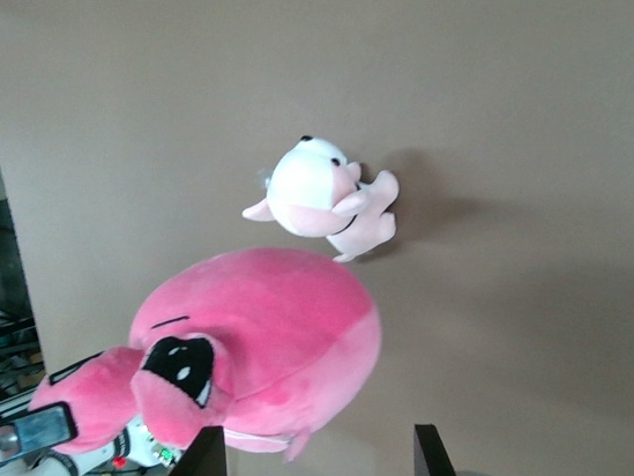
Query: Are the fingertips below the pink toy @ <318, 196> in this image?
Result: Yes.
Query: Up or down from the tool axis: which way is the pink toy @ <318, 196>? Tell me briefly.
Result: Move the gripper up.
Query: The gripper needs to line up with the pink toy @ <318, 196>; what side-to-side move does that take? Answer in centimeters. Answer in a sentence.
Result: I need to move sideways to line up with the pink toy @ <318, 196>, and the move is 1.9 cm left.
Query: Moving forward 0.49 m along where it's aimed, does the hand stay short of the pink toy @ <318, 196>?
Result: no
